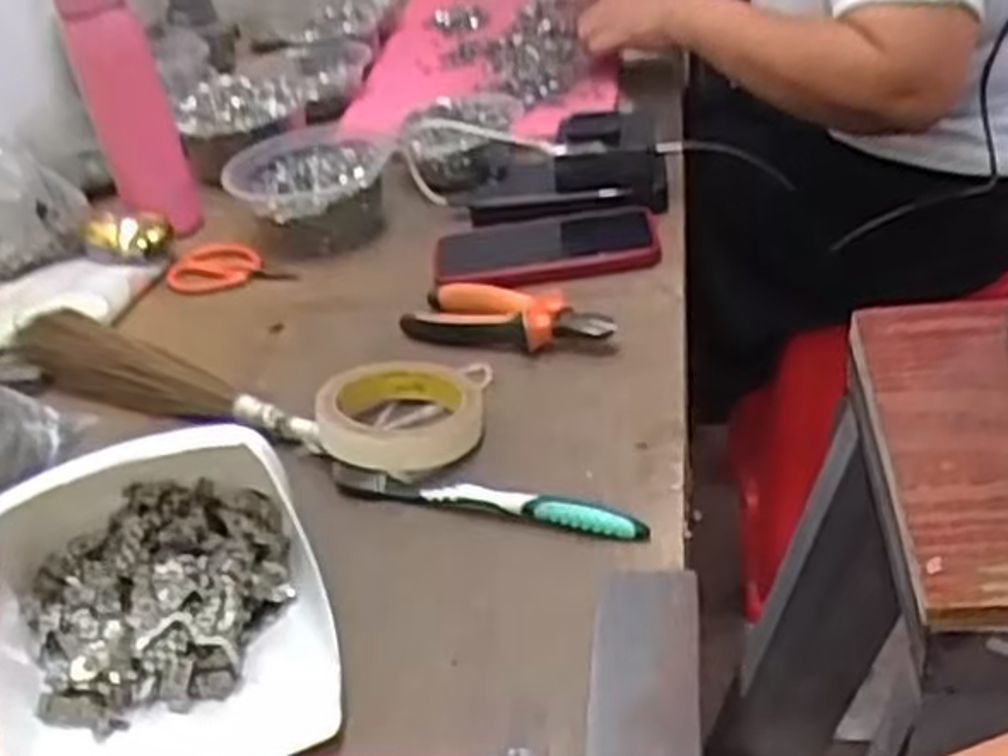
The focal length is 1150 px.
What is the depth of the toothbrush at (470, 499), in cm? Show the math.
Opposite edges: (331, 475), (649, 529)
True size across the line of sight ≈ 17.9 cm
Size in pixels = √((649 - 331)² + (529 - 475)²) = 323 px
Depth = focal length × true size / size in pixels = 1150 × 17.9 / 323 = 63.7 cm
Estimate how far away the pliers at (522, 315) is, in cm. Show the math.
Opposite edges: (402, 315), (616, 336)
True size across the line of sight ≈ 14.8 cm
Size in pixels = √((616 - 402)² + (336 - 315)²) = 215 px
Depth = focal length × true size / size in pixels = 1150 × 14.8 / 215 = 79.2 cm
